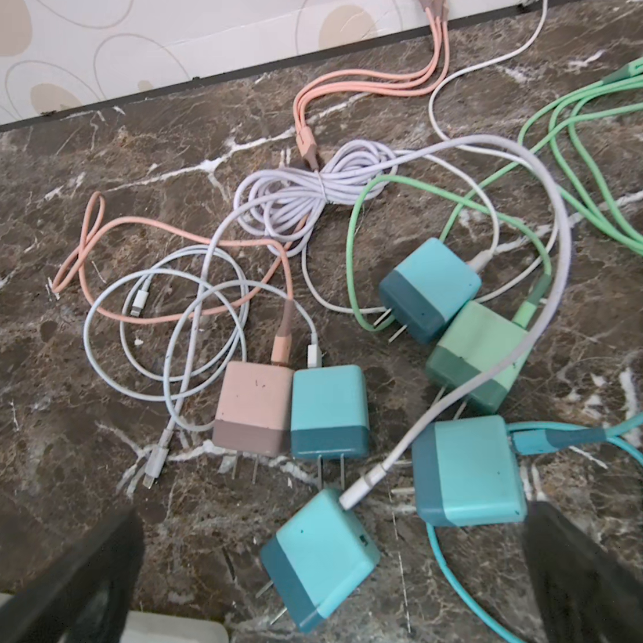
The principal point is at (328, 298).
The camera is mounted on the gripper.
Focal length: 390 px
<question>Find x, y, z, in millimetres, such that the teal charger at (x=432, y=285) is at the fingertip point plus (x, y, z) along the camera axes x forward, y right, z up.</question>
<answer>(125, 57, 59)</answer>
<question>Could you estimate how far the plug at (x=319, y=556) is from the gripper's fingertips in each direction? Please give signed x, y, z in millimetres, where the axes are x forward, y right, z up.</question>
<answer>(90, -5, -62)</answer>
